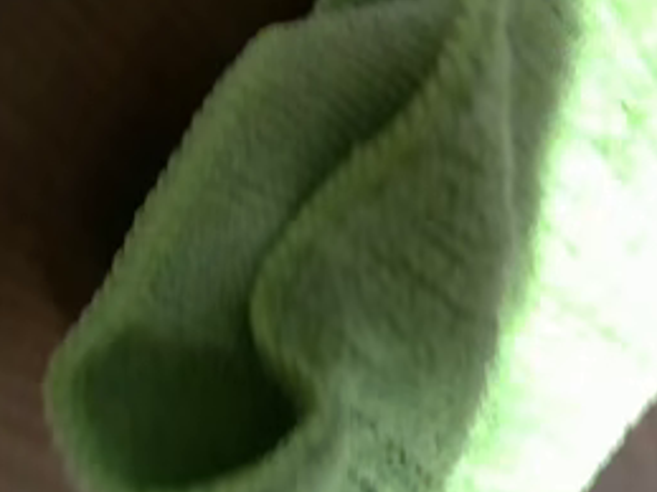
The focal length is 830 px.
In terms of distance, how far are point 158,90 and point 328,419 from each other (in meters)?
0.053

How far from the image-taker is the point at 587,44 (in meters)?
0.111

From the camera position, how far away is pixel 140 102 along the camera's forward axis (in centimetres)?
11.5

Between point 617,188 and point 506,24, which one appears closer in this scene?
point 506,24

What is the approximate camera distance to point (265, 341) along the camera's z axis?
100 mm

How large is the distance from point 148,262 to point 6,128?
1.04 inches

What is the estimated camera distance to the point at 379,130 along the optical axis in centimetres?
10.1

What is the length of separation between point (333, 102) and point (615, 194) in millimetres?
60

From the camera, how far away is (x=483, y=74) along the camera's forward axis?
9.5 cm

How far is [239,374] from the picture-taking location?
0.335 feet

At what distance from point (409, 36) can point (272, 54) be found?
0.017 m

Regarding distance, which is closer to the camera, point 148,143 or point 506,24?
point 506,24

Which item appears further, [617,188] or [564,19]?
[617,188]

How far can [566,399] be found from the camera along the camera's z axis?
0.162 m

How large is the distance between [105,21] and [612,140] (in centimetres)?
7.8

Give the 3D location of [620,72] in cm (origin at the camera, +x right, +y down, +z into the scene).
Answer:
(4.3, -2.6, 12.0)

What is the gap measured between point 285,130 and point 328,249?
1.5 centimetres

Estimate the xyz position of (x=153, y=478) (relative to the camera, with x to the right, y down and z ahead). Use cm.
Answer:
(-2.0, 2.6, 9.5)

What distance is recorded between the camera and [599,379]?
0.554ft

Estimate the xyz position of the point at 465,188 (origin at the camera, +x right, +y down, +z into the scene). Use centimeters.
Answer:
(1.6, -0.7, 9.8)

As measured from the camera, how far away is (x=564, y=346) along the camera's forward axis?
0.152m
